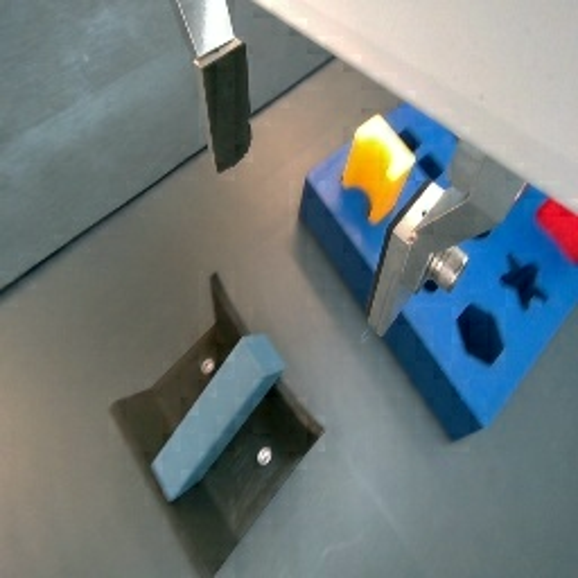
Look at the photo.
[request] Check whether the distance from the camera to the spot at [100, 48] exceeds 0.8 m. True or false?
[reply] false
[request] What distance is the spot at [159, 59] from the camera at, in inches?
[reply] Close to 14.4 in.
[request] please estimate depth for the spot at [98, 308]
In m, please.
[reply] Roughly 0.328 m from the viewpoint.
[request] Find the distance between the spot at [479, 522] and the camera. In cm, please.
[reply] I'd say 29.9 cm.
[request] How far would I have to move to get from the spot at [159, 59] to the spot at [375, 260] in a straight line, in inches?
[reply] My estimate is 10.7 in.
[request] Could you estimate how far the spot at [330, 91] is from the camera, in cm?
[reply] It's about 46.4 cm away.
